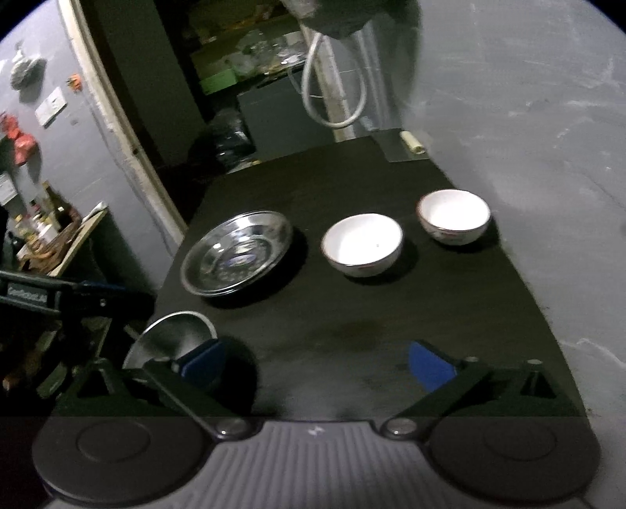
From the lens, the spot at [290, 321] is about 30.2 centimeters away.
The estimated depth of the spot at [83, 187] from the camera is 83.8 centimeters.
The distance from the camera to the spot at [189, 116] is 163.8 centimeters.
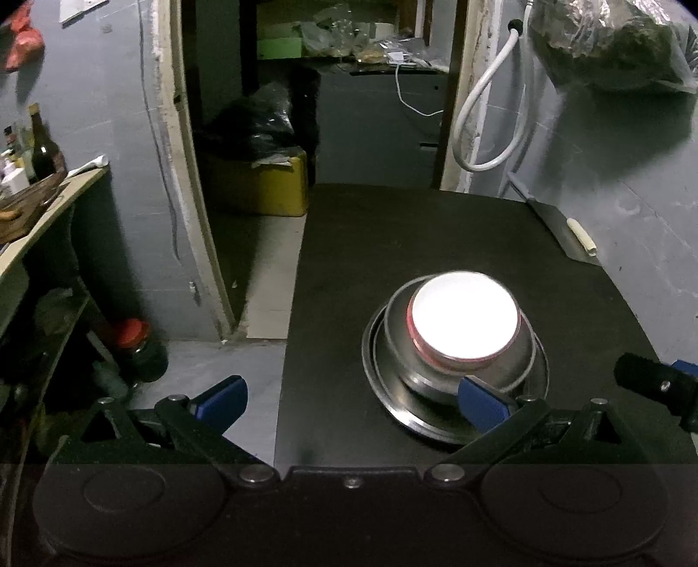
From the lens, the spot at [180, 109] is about 60.9 centimeters away.
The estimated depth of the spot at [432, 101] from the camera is 93.3 centimeters.
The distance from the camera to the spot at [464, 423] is 22.1 centimeters.
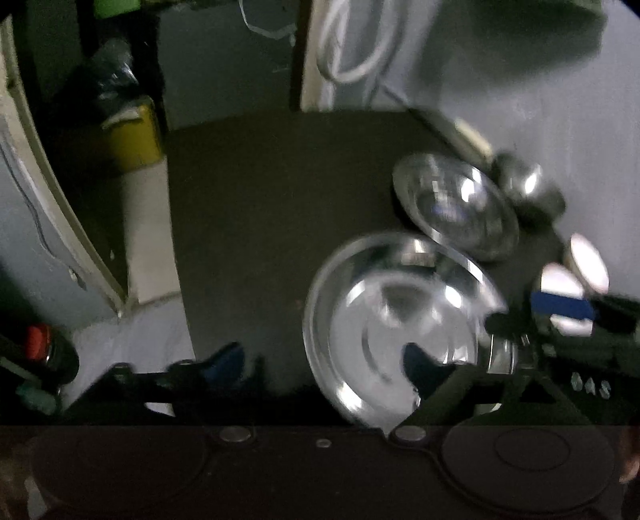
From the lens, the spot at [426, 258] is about 22.4 centimeters away.
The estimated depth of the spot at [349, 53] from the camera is 55.2 centimeters.
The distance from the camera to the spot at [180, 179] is 28.4 centimeters.
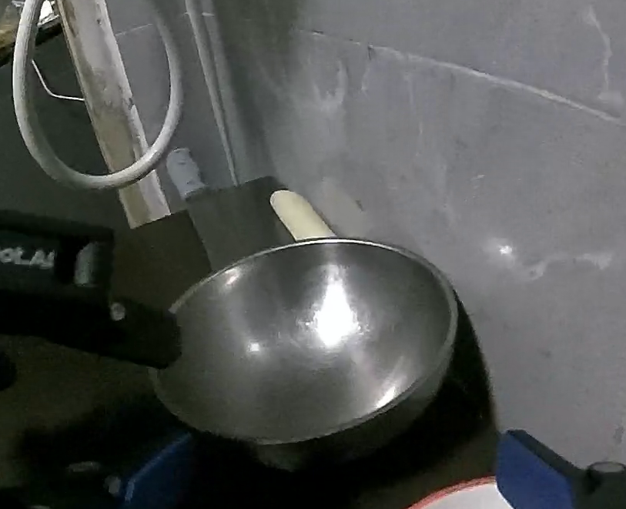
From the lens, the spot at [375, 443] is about 18.5 centimeters away.
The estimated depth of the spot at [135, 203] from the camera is 72.4 centimeters.
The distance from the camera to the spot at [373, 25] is 21.0 centimeters.
